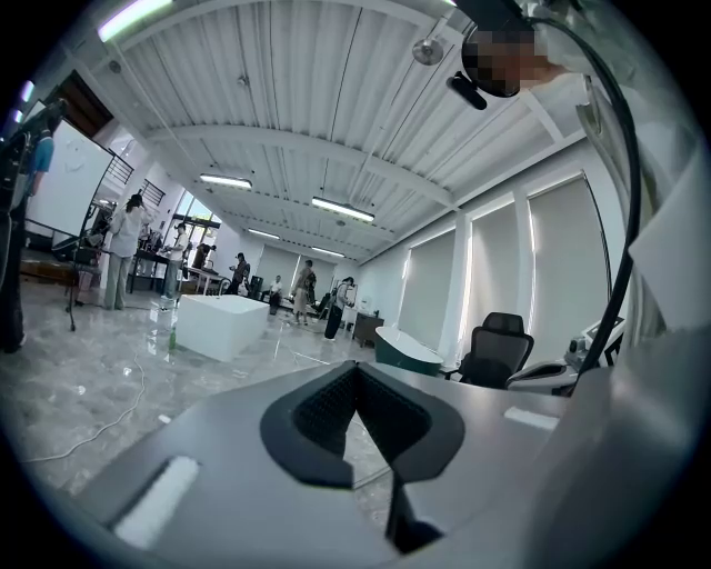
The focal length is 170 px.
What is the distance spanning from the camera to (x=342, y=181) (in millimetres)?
2659

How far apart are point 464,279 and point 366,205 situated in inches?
90.98

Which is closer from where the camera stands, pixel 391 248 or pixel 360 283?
pixel 391 248

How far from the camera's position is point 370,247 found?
5381 mm

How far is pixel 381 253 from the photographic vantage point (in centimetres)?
525.5

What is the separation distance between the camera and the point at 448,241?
273.9cm

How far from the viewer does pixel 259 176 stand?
2752 mm

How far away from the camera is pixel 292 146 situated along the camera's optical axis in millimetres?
1754

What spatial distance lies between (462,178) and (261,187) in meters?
3.86

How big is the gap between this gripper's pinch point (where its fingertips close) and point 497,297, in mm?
2320

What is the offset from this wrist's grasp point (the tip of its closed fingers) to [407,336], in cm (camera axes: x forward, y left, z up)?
(263.1, -90.1, -90.4)

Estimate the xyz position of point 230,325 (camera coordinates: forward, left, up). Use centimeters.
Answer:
(149.1, 130.9, -46.5)

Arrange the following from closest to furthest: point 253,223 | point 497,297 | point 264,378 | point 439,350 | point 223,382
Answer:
1. point 223,382
2. point 264,378
3. point 497,297
4. point 439,350
5. point 253,223

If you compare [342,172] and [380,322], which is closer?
[342,172]

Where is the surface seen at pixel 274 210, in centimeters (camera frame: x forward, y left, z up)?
(401.4, 213.0, 188.8)

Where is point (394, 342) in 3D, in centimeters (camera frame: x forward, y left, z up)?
(245.6, -62.2, -95.9)

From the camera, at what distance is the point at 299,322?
15.942 ft

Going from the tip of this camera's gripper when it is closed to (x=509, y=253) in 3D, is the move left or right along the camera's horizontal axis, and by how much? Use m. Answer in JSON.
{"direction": "right", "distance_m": 1.870}

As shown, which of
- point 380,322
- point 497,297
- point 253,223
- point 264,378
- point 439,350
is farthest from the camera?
point 253,223

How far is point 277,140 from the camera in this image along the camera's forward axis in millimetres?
1683

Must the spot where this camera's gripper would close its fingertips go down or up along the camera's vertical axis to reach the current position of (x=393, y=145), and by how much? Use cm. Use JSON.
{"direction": "up", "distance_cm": 177.7}

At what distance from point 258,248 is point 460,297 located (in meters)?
5.37

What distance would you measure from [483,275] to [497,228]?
2.192 ft

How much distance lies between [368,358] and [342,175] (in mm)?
3350

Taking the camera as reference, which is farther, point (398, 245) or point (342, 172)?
point (398, 245)

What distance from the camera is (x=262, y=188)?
319.4 cm

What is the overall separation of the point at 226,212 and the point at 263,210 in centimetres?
143.8
